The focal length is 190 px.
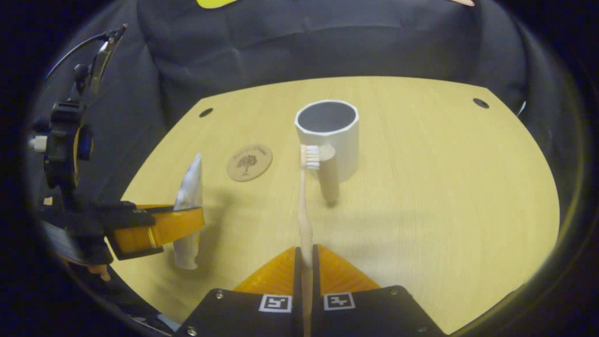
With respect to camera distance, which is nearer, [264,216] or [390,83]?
[264,216]

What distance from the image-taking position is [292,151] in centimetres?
33.5

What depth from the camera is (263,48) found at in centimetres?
56.5

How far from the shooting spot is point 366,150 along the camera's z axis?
0.30 meters

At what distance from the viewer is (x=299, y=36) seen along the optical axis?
19.77 inches

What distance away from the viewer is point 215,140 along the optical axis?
16.56 inches

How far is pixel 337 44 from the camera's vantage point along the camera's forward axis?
0.49 m

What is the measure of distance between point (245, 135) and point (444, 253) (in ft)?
1.44

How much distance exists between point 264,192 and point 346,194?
0.407ft

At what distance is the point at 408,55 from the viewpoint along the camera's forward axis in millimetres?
433

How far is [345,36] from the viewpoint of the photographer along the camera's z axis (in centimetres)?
46.1

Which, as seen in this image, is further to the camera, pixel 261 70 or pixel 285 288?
pixel 261 70

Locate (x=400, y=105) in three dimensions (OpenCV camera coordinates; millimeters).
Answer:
(240, -168, 374)

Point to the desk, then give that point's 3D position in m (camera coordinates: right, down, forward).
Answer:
(454, 193), at (0.227, 0.044, 0.202)

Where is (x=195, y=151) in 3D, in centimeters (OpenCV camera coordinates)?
(-25.6, -4.6, 40.7)

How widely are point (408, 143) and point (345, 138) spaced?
165mm

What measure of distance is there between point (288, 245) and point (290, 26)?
0.72 meters

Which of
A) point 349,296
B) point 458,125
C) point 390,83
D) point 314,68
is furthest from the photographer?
point 314,68
